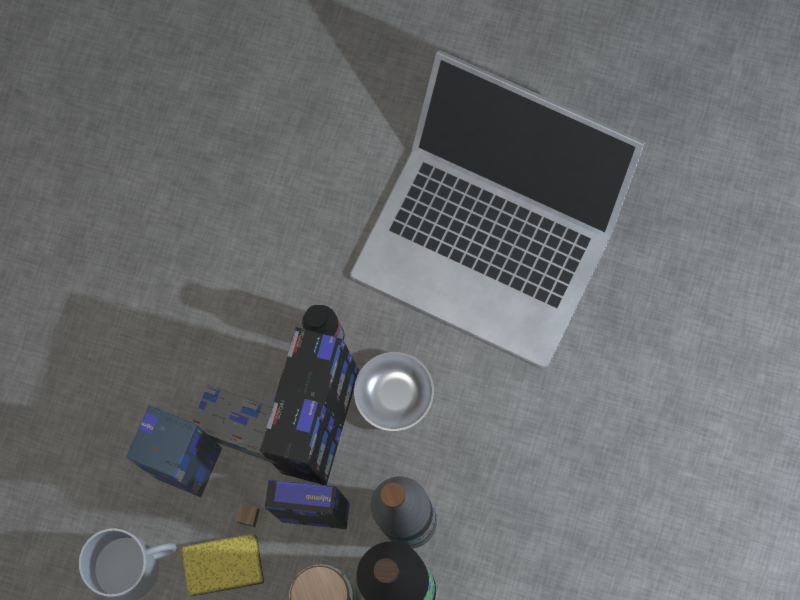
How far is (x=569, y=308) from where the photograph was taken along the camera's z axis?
305.1 cm

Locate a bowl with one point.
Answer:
(394, 391)

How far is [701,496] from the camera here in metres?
2.995

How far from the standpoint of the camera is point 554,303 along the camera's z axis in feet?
10.017

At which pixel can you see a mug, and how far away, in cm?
(121, 564), 303.1 cm

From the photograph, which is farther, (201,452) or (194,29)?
(194,29)

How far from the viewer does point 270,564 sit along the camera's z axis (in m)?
3.020

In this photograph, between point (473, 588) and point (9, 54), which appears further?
point (9, 54)

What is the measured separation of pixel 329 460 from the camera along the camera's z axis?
3003mm

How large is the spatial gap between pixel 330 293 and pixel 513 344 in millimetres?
271

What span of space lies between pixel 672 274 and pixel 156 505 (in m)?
0.791

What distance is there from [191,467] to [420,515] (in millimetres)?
324

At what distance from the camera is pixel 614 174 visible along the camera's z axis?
2.983 m

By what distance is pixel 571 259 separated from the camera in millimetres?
3065

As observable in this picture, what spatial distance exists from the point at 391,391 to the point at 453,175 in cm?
32.1

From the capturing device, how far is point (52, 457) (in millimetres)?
3074

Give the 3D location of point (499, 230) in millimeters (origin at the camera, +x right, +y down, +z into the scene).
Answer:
(140, -98, 3081)

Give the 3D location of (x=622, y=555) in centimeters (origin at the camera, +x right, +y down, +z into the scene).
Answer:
(30.4, 34.9, 298.6)

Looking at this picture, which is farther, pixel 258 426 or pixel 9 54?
pixel 9 54
